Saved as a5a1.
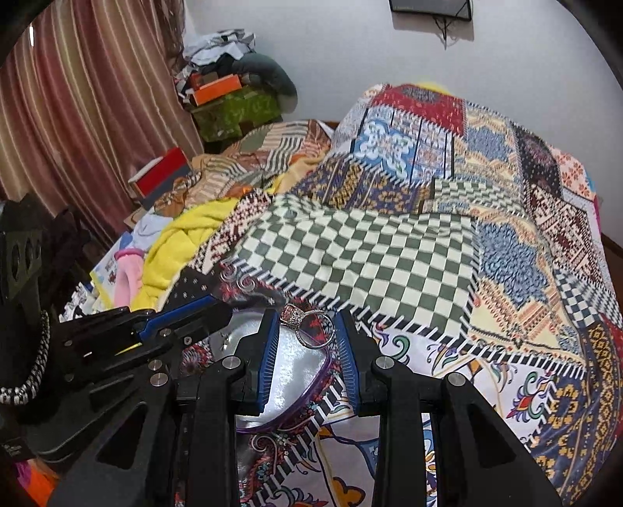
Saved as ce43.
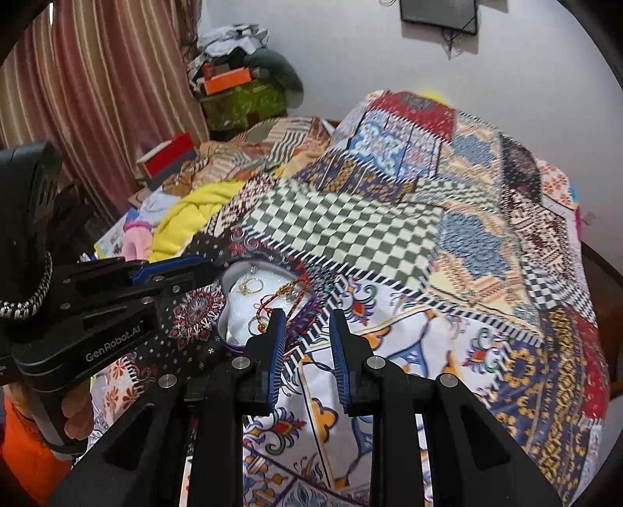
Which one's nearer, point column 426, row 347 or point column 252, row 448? Point column 252, row 448
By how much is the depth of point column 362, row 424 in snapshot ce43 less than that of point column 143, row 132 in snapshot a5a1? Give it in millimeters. 1024 mm
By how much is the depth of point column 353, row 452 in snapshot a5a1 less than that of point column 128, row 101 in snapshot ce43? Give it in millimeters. 879 mm
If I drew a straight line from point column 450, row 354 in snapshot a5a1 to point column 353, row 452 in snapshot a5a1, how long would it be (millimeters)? 103 mm
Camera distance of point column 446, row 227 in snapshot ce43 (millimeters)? 276 mm
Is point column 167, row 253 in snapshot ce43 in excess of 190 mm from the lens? Yes
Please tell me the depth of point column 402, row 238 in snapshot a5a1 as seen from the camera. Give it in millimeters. 227 mm
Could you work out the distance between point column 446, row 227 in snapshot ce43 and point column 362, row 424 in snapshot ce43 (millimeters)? 253 mm
